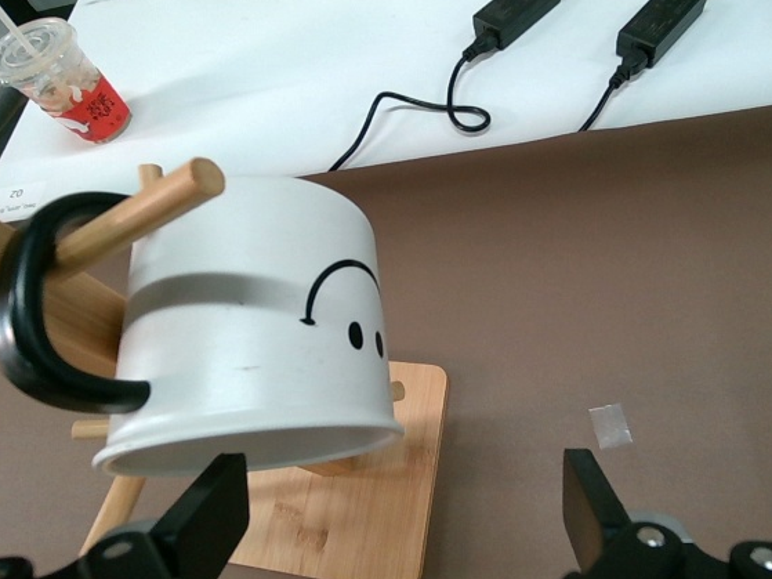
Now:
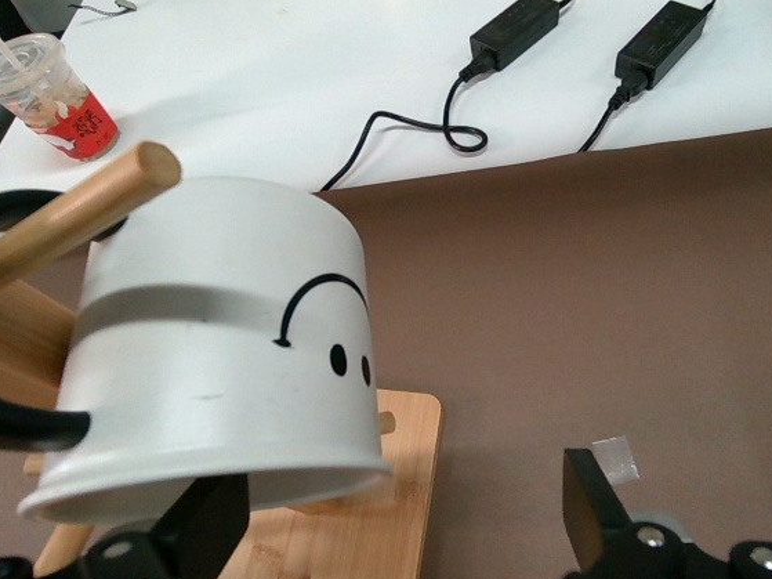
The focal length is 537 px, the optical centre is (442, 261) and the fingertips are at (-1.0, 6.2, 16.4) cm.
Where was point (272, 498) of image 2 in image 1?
[301, 454]
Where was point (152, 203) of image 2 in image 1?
[199, 207]
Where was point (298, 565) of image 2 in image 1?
[317, 521]
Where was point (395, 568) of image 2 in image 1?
[406, 523]
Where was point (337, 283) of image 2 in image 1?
[353, 268]
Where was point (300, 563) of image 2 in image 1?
[318, 519]
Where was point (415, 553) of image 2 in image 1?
[423, 510]
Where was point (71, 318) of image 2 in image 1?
[122, 302]
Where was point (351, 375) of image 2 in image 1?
[367, 348]
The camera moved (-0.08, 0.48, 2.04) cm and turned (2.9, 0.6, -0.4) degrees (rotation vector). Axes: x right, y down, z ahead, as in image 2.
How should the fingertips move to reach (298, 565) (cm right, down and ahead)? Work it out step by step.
Match in image 1: (317, 521)
Lens distortion: small
With the camera's turn undone = (317, 521) rotated by (-2.9, -0.6, 0.4) degrees = (306, 555)
Parallax in y = 555 − 565 = -10 px
Pixels from centre = 555 − 261 = 294 px
Depth = (focal length × move down − pixels from centre × move ahead) / parallax = (537 × 0.48 − 294 × 2.04) / (-10) = (257.76 − 599.76) / (-10) = -342 / (-10) = 34.2 cm
Right of the camera ≈ -9.2 cm
Down from the camera ≈ 19.6 cm
Offset = (right, down, depth) − fingertips = (-9.2, 19.6, 34.2) − (-1.0, 6.2, 16.4) = (-8.2, 13.4, 17.8) cm
Between the fingers? no
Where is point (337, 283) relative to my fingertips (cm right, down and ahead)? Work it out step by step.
Match in image 1: (353, 268)
Lens distortion: small, but there's too little parallax to triangulate reliably
Estimated depth ≈ 16.0 cm
Right of the camera = (x − centre x) × depth / focal length = (337 − 442) × 16.0 / 537 = -3.1 cm
Down from the camera = (y − centre y) × depth / focal length = (283 − 261) × 16.0 / 537 = 0.7 cm
Offset = (right, down, depth) − fingertips = (-3.1, 0.7, 16.0) − (-1.0, 6.2, 16.4) = (-2.1, -5.5, -0.4) cm
Between the fingers? no
